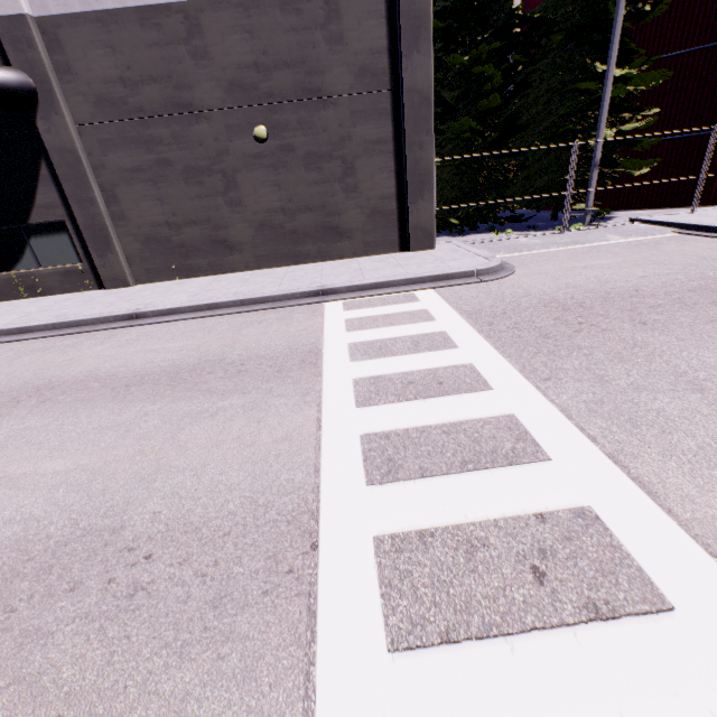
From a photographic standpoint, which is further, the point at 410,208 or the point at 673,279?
the point at 410,208

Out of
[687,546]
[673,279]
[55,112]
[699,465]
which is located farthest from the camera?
[55,112]

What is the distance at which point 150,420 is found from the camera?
16.6ft

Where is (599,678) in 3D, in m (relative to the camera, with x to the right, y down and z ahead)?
(1.38, 1.83, 2.05)

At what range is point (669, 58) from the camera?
49.8ft

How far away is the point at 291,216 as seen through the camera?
1249 cm

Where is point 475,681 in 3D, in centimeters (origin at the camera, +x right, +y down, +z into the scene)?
(68, 189, 209)

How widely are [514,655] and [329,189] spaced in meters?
12.7

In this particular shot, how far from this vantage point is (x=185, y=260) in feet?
42.1

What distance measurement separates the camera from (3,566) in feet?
10.3

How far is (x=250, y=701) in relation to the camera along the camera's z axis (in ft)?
6.96

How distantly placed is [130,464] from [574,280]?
9.75m

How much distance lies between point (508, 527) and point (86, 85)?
49.9ft

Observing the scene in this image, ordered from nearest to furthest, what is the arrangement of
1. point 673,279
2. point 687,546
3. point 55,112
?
point 687,546 < point 673,279 < point 55,112

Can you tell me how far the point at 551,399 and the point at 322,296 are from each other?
6624mm

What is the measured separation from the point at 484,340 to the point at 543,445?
2806mm

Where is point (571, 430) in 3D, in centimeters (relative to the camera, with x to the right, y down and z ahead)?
(235, 80, 395)

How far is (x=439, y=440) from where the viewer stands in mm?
4027

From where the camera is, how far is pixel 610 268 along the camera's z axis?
945cm

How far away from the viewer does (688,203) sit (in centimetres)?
1659

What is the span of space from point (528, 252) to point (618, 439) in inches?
394

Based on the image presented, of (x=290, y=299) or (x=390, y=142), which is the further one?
(x=390, y=142)

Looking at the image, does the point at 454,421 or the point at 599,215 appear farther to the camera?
the point at 599,215
